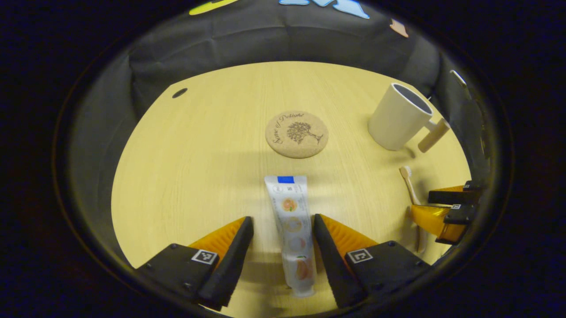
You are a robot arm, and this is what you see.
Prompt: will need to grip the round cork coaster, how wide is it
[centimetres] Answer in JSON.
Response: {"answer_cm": 10.0}

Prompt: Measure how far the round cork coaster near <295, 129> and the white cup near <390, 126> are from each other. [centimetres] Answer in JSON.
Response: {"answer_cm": 15.5}

